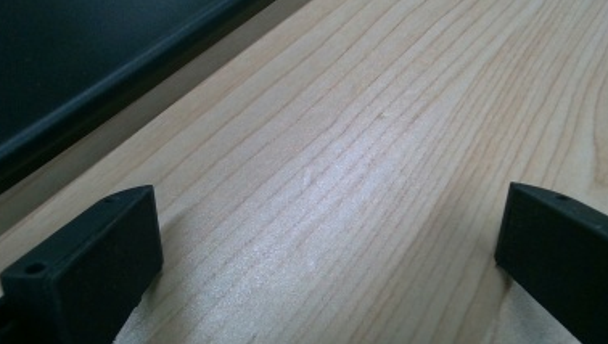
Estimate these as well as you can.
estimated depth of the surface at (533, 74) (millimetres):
143
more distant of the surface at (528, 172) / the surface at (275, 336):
surface at (528, 172)
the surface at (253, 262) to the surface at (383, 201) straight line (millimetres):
46
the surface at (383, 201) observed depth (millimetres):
115
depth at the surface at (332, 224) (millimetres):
111
